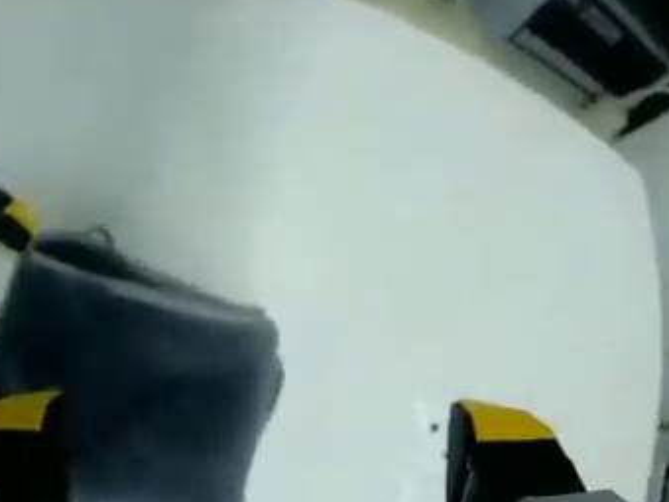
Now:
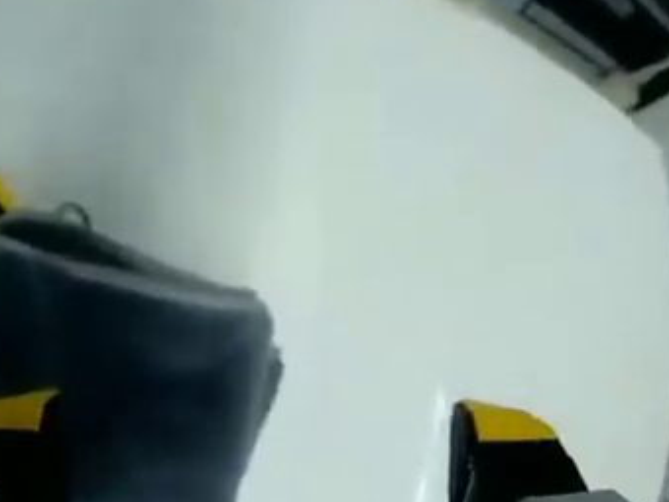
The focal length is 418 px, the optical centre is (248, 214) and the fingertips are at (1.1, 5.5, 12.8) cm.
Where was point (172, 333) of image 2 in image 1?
[185, 344]
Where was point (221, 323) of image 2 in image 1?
[230, 336]
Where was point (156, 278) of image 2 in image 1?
[174, 294]
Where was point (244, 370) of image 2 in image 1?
[251, 378]
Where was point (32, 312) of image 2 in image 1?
[64, 324]
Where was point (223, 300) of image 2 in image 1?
[233, 314]
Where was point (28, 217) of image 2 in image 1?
[62, 238]
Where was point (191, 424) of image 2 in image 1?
[198, 426]
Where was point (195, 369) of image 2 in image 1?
[205, 376]
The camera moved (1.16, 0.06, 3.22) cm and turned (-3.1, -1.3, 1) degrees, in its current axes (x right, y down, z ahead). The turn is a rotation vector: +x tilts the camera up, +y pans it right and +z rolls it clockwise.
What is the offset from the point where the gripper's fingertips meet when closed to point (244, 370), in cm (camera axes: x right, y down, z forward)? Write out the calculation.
Same point in image 1: (251, 378)
Lens distortion: too large to triangulate
Depth ≈ 20.5 cm
Right of the camera ≈ -0.2 cm
Down from the camera ≈ 8.0 cm
From the fingertips = (right, down, depth) - fingertips = (-0.2, 8.0, 20.5) - (1.1, 5.5, 12.8) = (-1.3, 2.5, 7.7) cm
Is that point where the fingertips would close? no
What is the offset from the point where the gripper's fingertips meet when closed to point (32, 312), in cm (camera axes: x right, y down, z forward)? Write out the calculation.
Same point in image 1: (64, 324)
Lens distortion: too large to triangulate
Depth ≈ 19.2 cm
Right of the camera ≈ -11.2 cm
Down from the camera ≈ 5.1 cm
From the fingertips = (right, down, depth) - fingertips = (-11.2, 5.1, 19.2) - (1.1, 5.5, 12.8) = (-12.3, -0.4, 6.4) cm
Is that point where the fingertips would close? no
